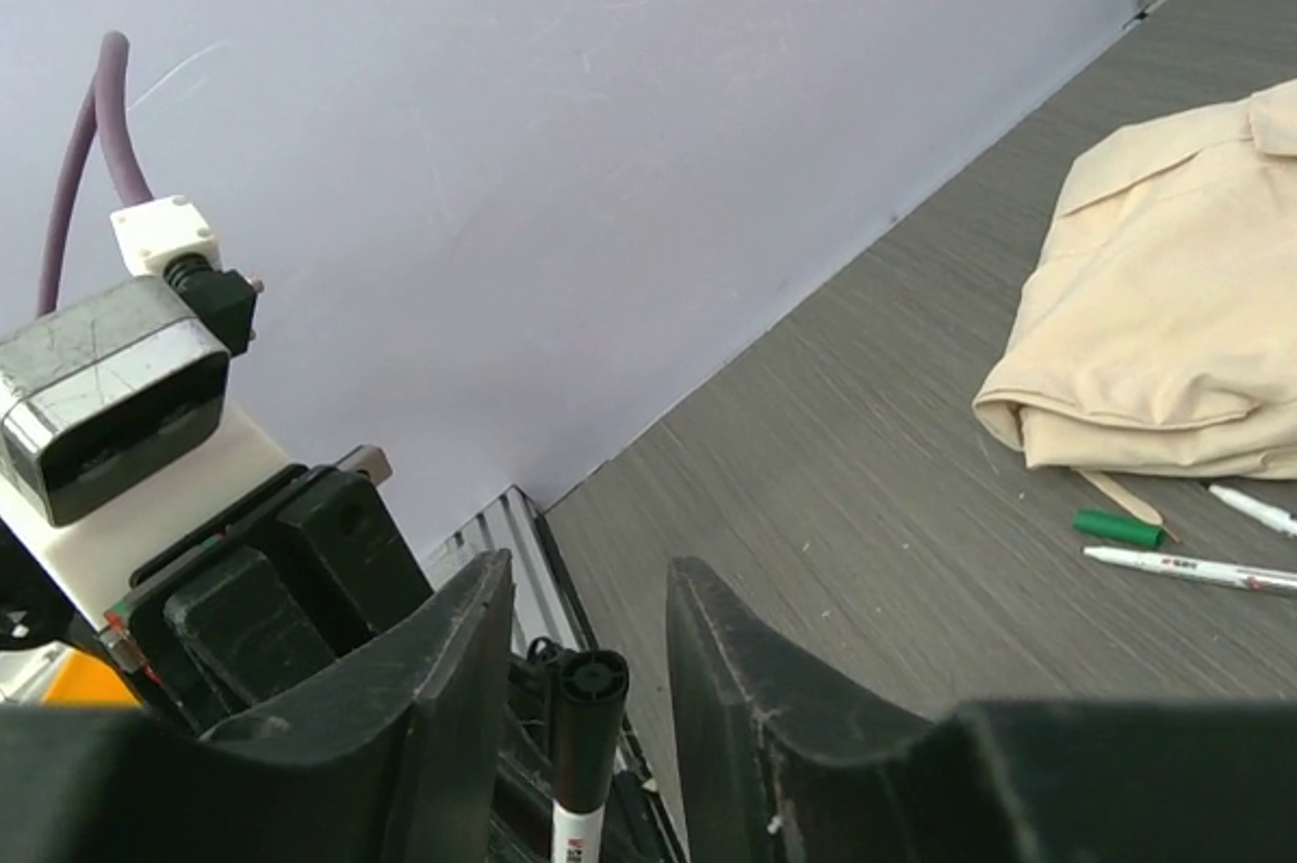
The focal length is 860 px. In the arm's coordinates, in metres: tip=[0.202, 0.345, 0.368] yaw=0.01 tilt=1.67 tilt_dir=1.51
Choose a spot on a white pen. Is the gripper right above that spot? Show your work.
White pen: at (1226, 575)
Going straight down, the gripper lands: below the picture
Gap right in the picture ≈ 0.138 m
Gap up in the picture ≈ 0.166 m
Picture right, in the arm's axes = (cos(yaw), sin(yaw)) = (cos(0.01), sin(0.01)) = (1.000, 0.010)
Picture up, in the arm's axes = (-sin(yaw), cos(yaw)) = (-0.010, 1.000)
Move = gap right × picture right + gap up × picture up = 0.138 × (1.000, 0.010) + 0.166 × (-0.010, 1.000) = (0.136, 0.167) m
Goal = tip + move = (0.202, 0.345) + (0.136, 0.167) = (0.338, 0.512) m
Length of the move = √(0.136² + 0.167²) = 0.215 m
Lined up (within 0.02 m)? 0.215 ≥ 0.02, so no
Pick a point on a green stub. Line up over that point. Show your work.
Green stub: at (1100, 523)
Going straight down, the gripper lands: below the picture
Gap right in the picture ≈ 0.101 m
Gap up in the picture ≈ 0.217 m
Picture right, in the arm's axes = (cos(yaw), sin(yaw)) = (cos(0.01), sin(0.01)) = (1.000, 0.010)
Picture up, in the arm's axes = (-sin(yaw), cos(yaw)) = (-0.010, 1.000)
Move = gap right × picture right + gap up × picture up = 0.101 × (1.000, 0.010) + 0.217 × (-0.010, 1.000) = (0.099, 0.218) m
Goal = tip + move = (0.202, 0.345) + (0.099, 0.218) = (0.301, 0.563) m
Length of the move = √(0.099² + 0.218²) = 0.239 m
Already lined up (within 0.02 m)? 0.239 ≥ 0.02, so no
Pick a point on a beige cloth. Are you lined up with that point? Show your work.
Beige cloth: at (1154, 361)
Going straight down, the gripper lands: below the picture
Gap right in the picture ≈ 0.161 m
Gap up in the picture ≈ 0.273 m
Picture right, in the arm's axes = (cos(yaw), sin(yaw)) = (cos(0.01), sin(0.01)) = (1.000, 0.010)
Picture up, in the arm's axes = (-sin(yaw), cos(yaw)) = (-0.010, 1.000)
Move = gap right × picture right + gap up × picture up = 0.161 × (1.000, 0.010) + 0.273 × (-0.010, 1.000) = (0.158, 0.275) m
Goal = tip + move = (0.202, 0.345) + (0.158, 0.275) = (0.360, 0.620) m
Length of the move = √(0.158² + 0.275²) = 0.317 m
Lined up (within 0.02 m)? 0.317 ≥ 0.02, so no
